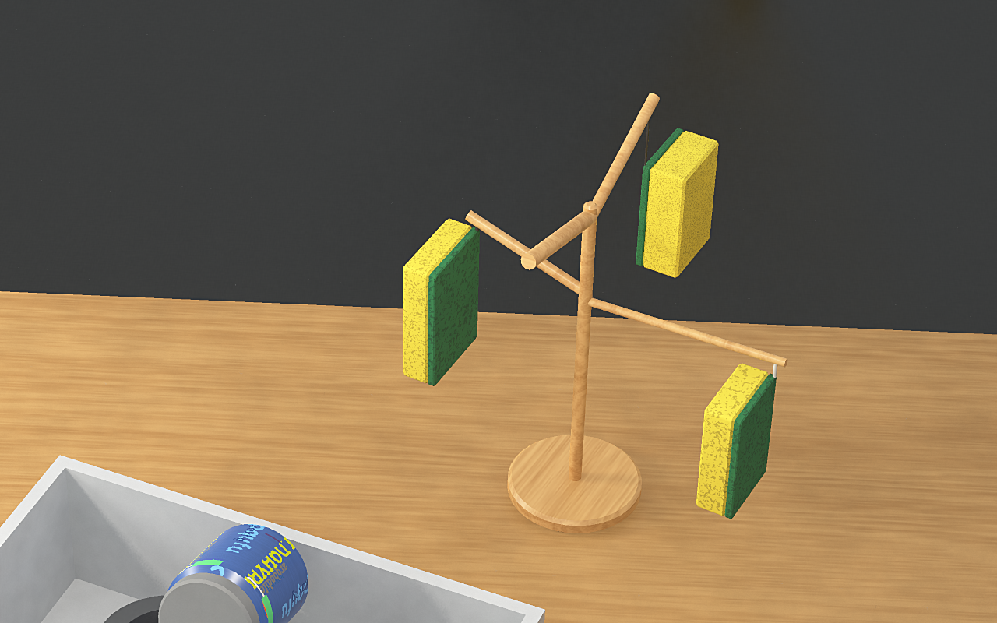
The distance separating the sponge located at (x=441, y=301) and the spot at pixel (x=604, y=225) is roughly 1.93m.
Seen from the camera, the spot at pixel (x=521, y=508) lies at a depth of 2.31m.
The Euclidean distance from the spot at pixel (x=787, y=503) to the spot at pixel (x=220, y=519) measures 0.49m.
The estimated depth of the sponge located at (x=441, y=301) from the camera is 2.21m.
